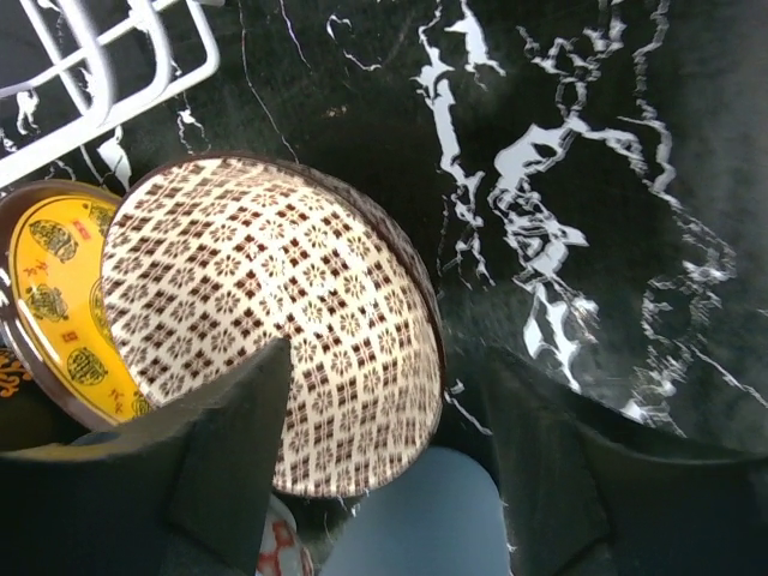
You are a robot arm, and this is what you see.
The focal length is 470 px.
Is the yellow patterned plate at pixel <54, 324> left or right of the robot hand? The answer is left.
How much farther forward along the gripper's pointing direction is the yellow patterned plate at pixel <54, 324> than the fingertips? 7.0 centimeters or so.
